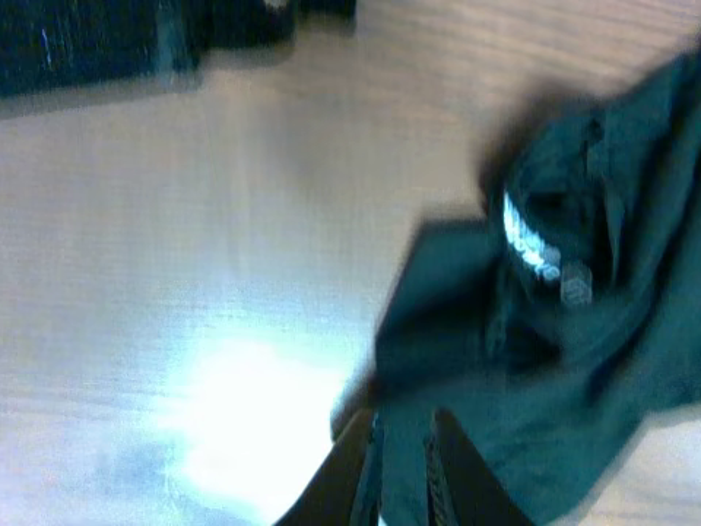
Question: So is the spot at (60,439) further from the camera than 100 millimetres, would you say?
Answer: yes

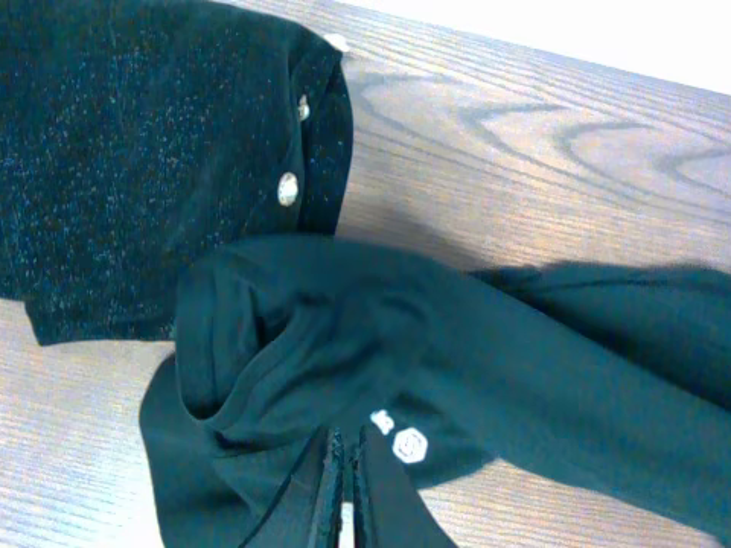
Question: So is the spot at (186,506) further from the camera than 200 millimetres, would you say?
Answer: yes

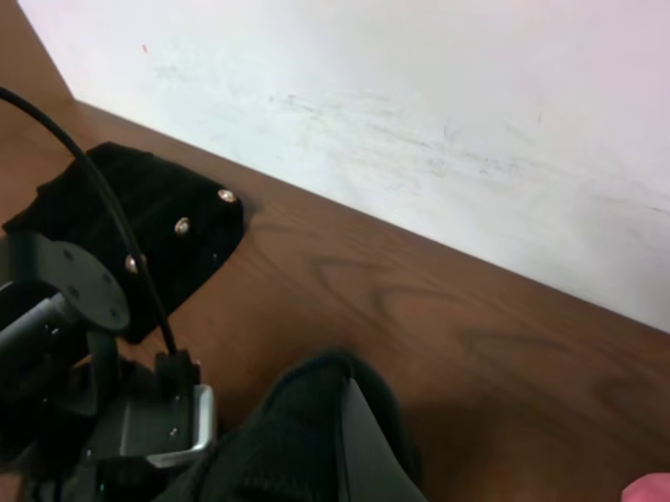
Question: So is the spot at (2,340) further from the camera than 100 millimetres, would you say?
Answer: yes

